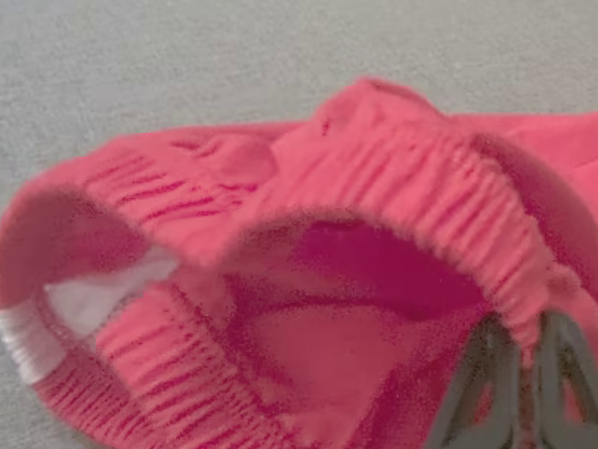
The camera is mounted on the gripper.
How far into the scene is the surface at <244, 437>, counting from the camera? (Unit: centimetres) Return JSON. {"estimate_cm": 13.6}
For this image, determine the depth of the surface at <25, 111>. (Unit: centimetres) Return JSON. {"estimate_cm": 29.6}
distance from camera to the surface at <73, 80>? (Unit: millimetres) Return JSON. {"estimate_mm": 313}
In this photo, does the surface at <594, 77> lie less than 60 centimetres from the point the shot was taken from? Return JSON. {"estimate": true}
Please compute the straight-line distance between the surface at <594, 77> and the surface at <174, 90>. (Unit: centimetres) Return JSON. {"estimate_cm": 18.3}
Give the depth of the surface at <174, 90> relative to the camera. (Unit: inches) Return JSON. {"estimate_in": 12.1}
